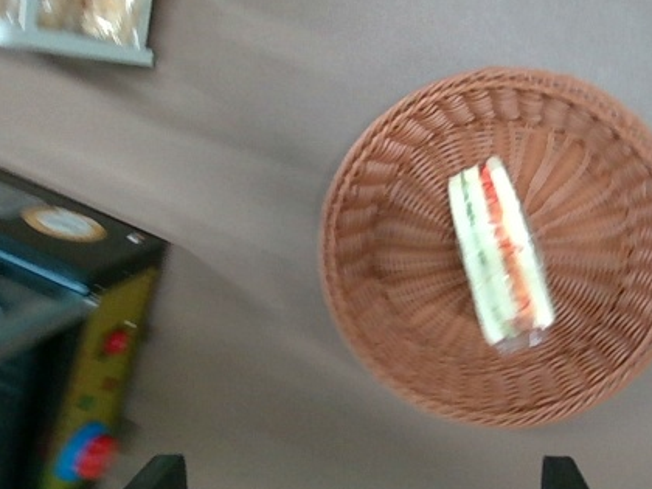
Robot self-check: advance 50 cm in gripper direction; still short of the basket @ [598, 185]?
no
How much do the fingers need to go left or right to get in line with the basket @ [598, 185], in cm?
It's 16.5 cm to the right.
